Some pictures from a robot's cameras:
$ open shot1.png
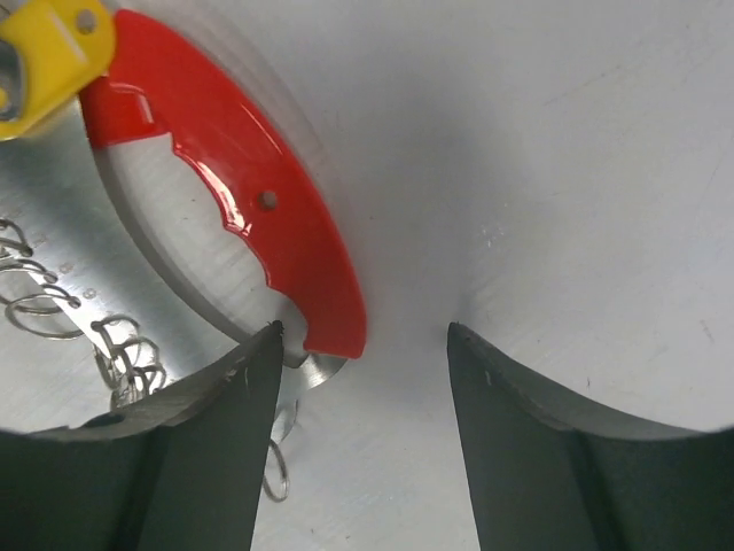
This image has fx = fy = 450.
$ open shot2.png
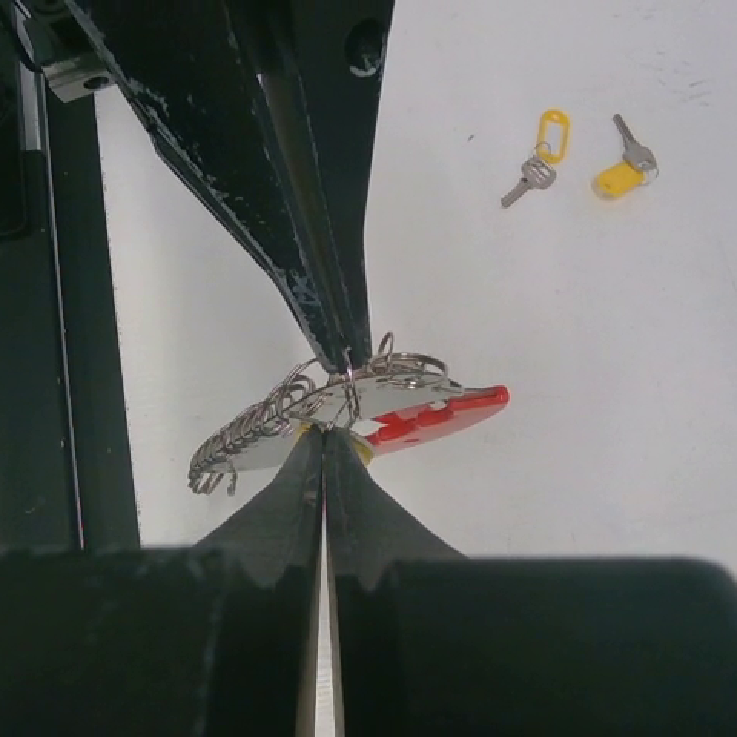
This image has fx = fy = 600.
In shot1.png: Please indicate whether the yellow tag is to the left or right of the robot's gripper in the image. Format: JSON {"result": "left"}
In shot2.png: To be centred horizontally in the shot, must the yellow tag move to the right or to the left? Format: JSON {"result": "left"}
